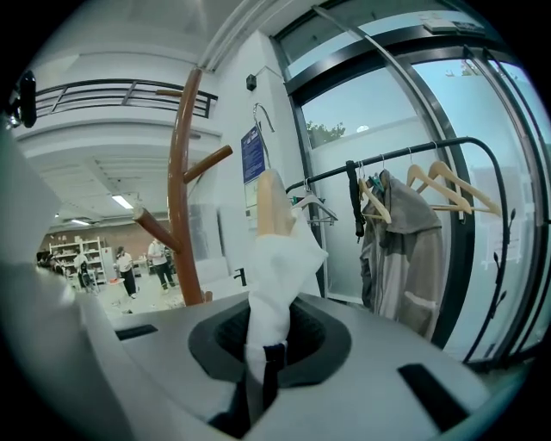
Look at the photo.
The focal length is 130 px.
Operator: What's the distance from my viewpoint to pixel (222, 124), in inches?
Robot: ~57.0 in
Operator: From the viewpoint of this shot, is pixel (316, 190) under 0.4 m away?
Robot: no
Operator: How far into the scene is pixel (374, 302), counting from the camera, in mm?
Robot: ~488 mm
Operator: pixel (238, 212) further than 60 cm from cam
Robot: yes
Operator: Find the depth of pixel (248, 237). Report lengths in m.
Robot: ~1.139 m
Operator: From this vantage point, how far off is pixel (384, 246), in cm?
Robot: ~38.1 cm
